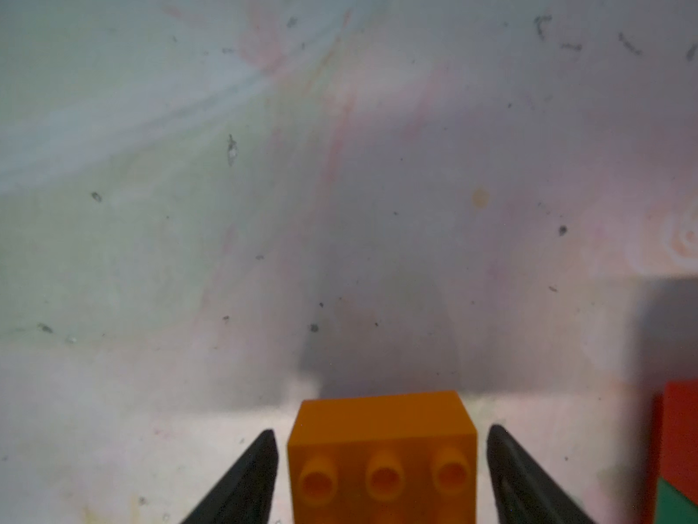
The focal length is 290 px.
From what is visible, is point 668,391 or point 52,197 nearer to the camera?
point 668,391

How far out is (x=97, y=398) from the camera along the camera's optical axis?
11.5cm

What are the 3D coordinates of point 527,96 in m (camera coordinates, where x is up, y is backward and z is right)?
(0.051, -0.094, 0.059)

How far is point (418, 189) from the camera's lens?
9.9cm

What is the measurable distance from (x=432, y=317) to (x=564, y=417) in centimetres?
6.6

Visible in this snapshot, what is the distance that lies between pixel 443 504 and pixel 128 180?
0.429ft

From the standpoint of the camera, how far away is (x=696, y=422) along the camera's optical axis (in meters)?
0.077

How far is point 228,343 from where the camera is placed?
110 millimetres

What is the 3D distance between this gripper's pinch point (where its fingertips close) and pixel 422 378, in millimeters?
27

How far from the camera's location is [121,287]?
109 mm

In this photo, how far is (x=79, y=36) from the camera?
100 millimetres

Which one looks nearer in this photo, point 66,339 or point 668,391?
point 668,391

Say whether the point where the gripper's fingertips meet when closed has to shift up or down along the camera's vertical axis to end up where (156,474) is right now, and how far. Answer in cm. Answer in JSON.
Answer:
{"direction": "down", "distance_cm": 2.2}

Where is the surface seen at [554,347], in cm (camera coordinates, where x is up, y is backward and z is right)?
(-3.0, -10.3, 7.7)

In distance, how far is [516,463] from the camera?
7.1 cm

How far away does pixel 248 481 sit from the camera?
75 mm

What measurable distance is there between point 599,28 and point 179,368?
0.179 m

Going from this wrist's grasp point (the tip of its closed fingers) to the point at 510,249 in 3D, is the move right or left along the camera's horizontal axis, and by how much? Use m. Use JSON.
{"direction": "right", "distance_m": 0.048}

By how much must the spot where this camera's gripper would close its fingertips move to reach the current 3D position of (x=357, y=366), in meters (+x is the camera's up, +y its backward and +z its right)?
(0.018, -0.015, -0.006)

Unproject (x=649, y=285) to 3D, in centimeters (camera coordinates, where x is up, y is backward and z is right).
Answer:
(-0.8, -9.9, 11.1)

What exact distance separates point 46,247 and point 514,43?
167 mm

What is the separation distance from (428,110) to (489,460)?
106mm

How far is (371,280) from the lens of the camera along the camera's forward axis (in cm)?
10.4

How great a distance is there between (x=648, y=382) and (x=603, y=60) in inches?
4.38
